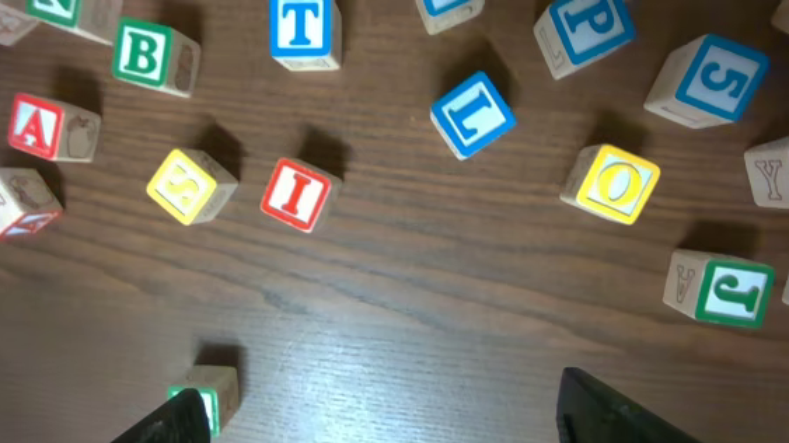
(1) Determine the physical width of the red-lettered block located at <303, 188>. Reply in plain English.
Solution: 3.3 centimeters, roughly.
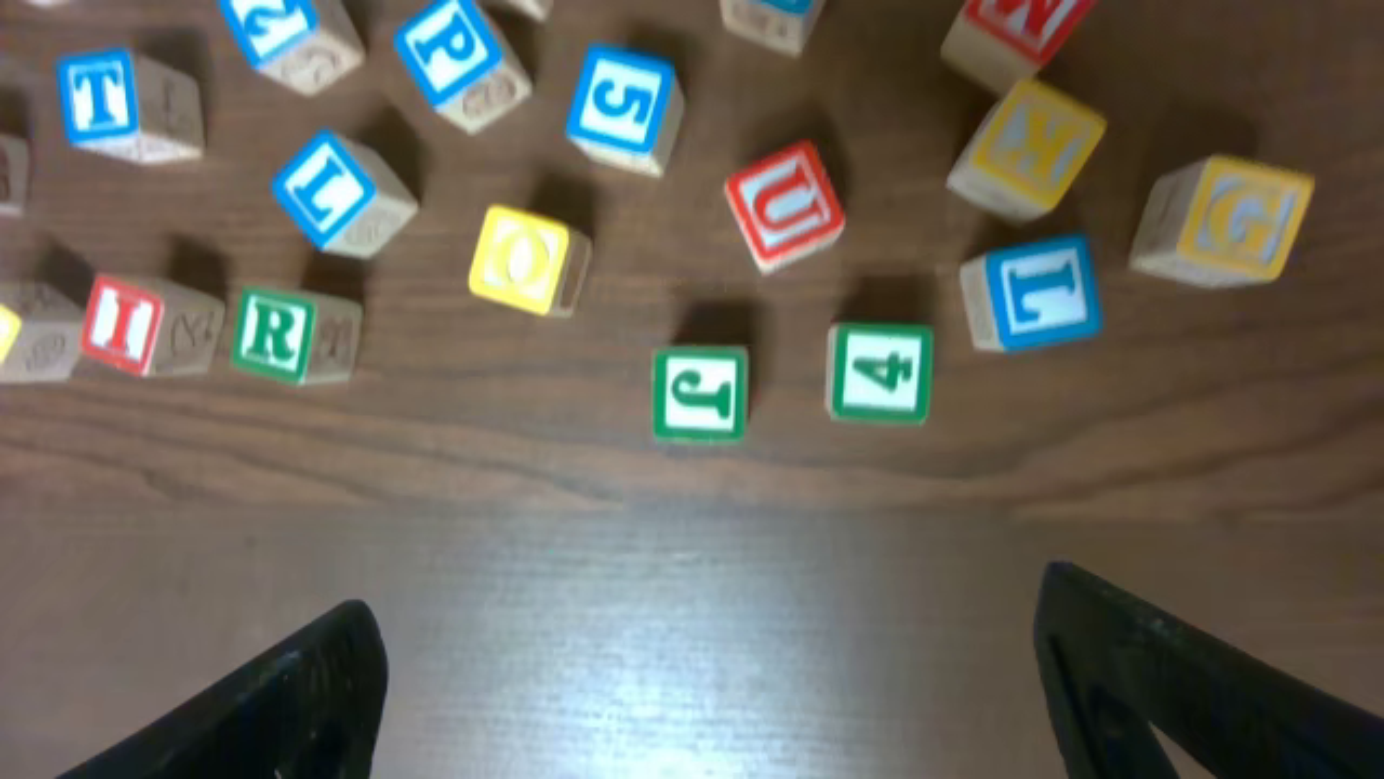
(2) Determine the physical width of the yellow-faced cube located at <1026, 154>. Reply in plain English.
Solution: 3.2 centimeters, roughly.
